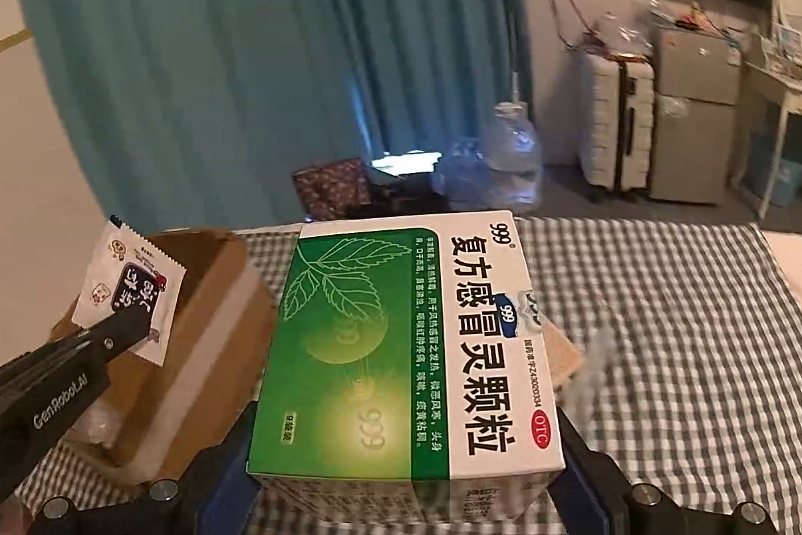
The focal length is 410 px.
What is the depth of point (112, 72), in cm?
65.9
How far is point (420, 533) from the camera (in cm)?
28.8
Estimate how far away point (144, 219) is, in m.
0.86
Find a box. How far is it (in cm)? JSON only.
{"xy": [407, 394], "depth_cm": 9.5}
